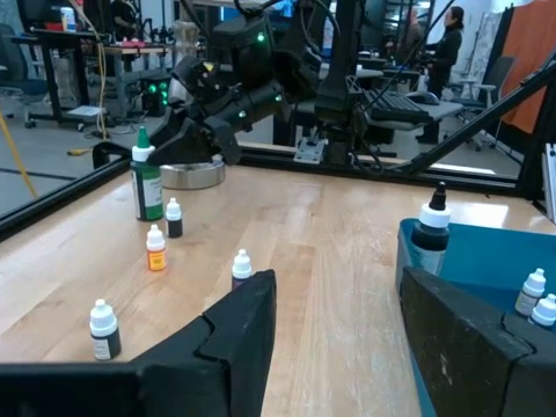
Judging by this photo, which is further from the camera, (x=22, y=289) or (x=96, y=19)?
(x=96, y=19)

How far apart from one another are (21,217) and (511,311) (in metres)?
0.56

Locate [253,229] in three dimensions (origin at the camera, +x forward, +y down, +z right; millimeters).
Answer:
(497, 28, -32)

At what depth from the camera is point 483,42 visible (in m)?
4.21

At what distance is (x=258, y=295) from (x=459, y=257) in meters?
0.37

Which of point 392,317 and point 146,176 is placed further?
point 146,176

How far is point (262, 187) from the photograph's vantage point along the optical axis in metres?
0.64

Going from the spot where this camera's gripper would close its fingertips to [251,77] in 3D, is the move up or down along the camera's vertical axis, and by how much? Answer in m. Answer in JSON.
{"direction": "up", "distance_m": 0.184}

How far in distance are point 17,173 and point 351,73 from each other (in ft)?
9.86

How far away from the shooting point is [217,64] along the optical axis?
454 mm

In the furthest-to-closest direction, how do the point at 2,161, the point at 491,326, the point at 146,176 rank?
the point at 2,161 > the point at 146,176 > the point at 491,326

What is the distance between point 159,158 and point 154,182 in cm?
3.7

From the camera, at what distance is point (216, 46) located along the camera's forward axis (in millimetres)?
452

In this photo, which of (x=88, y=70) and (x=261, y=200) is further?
(x=88, y=70)

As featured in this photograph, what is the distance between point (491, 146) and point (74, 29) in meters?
4.37

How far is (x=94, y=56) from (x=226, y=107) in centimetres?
407.3

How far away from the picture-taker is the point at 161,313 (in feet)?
1.12

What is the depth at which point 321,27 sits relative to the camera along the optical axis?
550 millimetres

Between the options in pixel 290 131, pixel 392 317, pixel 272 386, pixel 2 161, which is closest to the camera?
pixel 272 386

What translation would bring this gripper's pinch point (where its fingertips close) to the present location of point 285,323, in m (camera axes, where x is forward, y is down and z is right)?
(0.229, 0.084, -0.010)

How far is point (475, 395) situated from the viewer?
66 millimetres

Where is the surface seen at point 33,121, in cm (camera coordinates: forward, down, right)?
(412.0, -92.8, -259.4)

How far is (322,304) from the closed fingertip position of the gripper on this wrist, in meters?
0.27

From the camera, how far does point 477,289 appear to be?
0.40 m

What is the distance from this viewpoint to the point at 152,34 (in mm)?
4443

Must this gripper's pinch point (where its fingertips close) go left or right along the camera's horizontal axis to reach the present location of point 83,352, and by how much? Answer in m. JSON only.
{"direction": "left", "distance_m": 0.166}

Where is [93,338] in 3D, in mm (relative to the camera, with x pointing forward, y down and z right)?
(282, 96, -136)
